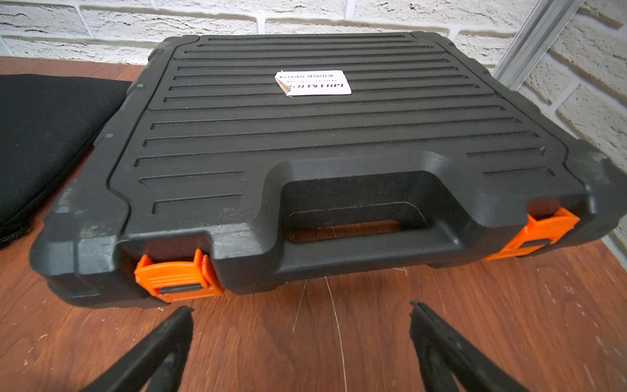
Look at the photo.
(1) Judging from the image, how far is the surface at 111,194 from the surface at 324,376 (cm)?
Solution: 15.3 centimetres.
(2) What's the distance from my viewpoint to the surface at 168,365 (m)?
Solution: 0.074 metres.
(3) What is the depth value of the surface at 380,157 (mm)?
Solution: 138 millimetres.
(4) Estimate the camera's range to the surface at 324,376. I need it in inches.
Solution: 5.2 inches.
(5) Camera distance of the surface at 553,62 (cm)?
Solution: 32.2 centimetres.
